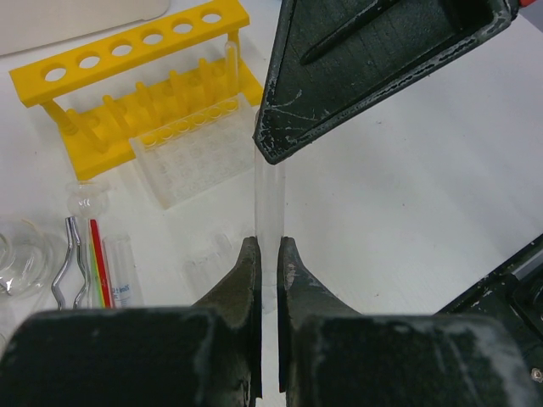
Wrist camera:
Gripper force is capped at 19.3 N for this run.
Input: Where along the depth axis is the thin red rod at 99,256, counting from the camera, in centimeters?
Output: 32.4
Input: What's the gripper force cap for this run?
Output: The gripper force cap is 19.3 N.
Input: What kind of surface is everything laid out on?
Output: A plain white tabletop
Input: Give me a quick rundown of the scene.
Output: Black gripper fingers are holding a clear tube upright over a white table. Behind it are a yellow rack with round holes and a clear tray with a grid of wells. Clear glassware, wavy metal pieces and some thin colored rods sit off to the left.
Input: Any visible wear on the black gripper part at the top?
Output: Yes, light scratches and scuffs
